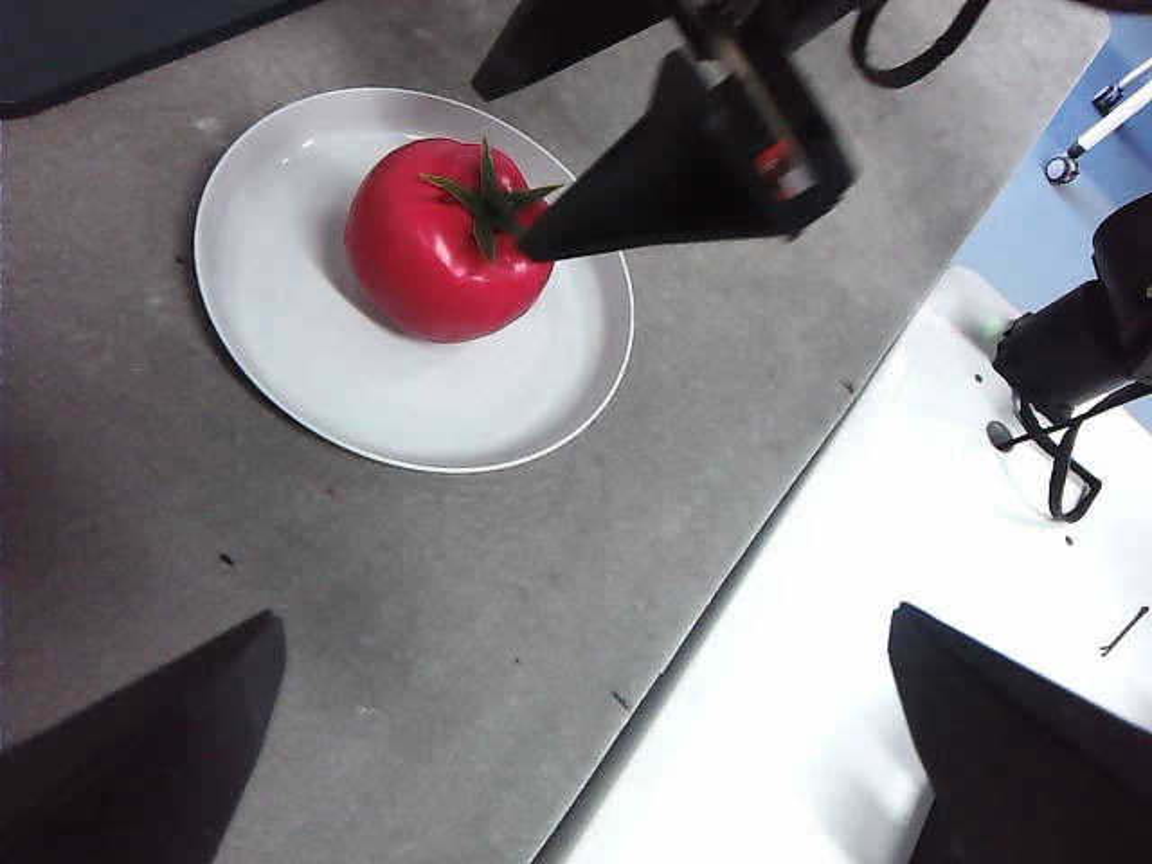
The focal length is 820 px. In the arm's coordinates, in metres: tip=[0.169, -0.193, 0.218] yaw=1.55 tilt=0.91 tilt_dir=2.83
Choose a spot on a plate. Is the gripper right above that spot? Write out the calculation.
Plate: at (490, 404)
Going straight down, the gripper lands at: (399, 772)
Offset right in the image ≈ 0.021 m
Offset up in the image ≈ 0.147 m
Image right, in the arm's axes = (cos(yaw), sin(yaw)) = (cos(1.55), sin(1.55)) = (0.021, 1.000)
Image up, in the arm's axes = (-sin(yaw), cos(yaw)) = (-1.000, 0.021)
Move = offset right · image right + offset up · image up = 0.021 · (0.021, 1.000) + 0.147 · (-1.000, 0.021) = (-0.147, 0.024) m
Target = tip + move = (0.169, -0.193) + (-0.147, 0.024) = (0.022, -0.169) m
Length of the move = √((-0.147)² + 0.024²) = 0.149 m
Lined up (within 0.02 m)? 0.149 ≥ 0.02, so no
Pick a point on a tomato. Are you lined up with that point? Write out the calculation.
Tomato: at (441, 207)
Going straight down, the gripper lands at: (399, 772)
Offset right in the image ≈ -0.016 m (measured in the arm's xy plane; from this camera angle, the point appears right of the landing spot)
Offset up in the image ≈ 0.191 m
Image right, in the arm's axes = (cos(yaw), sin(yaw)) = (cos(1.55), sin(1.55)) = (0.021, 1.000)
Image up, in the arm's axes = (-sin(yaw), cos(yaw)) = (-1.000, 0.021)
Move = offset right · image right + offset up · image up = -0.016 · (0.021, 1.000) + 0.191 · (-1.000, 0.021) = (-0.191, -0.012) m
Target = tip + move = (0.169, -0.193) + (-0.191, -0.012) = (-0.022, -0.205) m
Length of the move = √((-0.191)² + (-0.012)²) = 0.191 m
Lined up (within 0.02 m)? 0.191 ≥ 0.02, so no
